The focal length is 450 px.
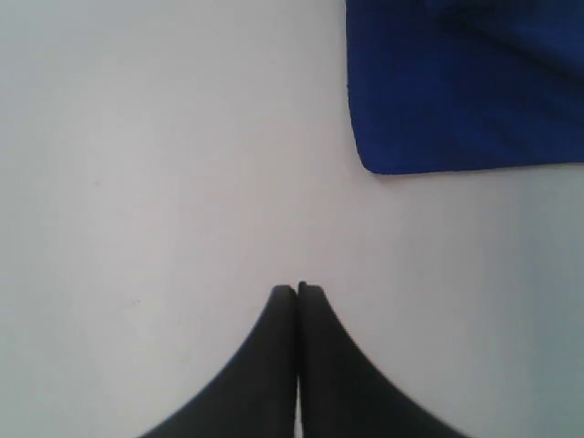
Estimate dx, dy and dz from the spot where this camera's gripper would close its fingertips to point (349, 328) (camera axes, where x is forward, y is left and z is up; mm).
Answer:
(196, -39, -59)

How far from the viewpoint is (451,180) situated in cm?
31.8

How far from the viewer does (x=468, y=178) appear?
318mm

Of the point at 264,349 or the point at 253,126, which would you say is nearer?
the point at 264,349

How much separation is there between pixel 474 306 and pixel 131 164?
25.8cm

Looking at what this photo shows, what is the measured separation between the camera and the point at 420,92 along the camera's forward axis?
31.1 centimetres

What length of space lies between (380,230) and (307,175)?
6.4 centimetres

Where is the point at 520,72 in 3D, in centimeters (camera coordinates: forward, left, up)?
(30.4, -15.4, 8.5)

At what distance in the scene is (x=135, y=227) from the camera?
311 millimetres

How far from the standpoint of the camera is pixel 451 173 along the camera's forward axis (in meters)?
0.318

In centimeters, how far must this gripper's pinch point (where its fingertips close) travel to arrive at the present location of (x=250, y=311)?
20.1

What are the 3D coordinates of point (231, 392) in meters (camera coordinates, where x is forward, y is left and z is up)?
(0.070, 0.009, -0.030)

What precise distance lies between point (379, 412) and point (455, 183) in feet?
0.908

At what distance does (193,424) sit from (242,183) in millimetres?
256

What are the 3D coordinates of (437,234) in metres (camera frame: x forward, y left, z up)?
(0.318, -0.104, -0.025)

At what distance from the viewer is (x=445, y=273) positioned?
0.318 metres

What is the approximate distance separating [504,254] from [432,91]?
0.408 feet

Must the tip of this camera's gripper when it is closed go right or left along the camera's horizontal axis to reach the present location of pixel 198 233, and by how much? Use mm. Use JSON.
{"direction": "left", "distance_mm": 66}

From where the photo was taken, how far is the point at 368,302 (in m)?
0.316

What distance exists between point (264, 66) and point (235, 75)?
21 mm

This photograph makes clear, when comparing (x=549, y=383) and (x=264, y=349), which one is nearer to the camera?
(x=264, y=349)

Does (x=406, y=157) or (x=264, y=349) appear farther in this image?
(x=406, y=157)

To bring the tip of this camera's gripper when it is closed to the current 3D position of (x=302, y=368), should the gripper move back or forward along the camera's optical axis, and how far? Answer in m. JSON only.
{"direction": "back", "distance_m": 0.030}

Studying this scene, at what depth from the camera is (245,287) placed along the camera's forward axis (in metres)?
0.313

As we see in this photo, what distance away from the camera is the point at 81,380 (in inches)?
12.14
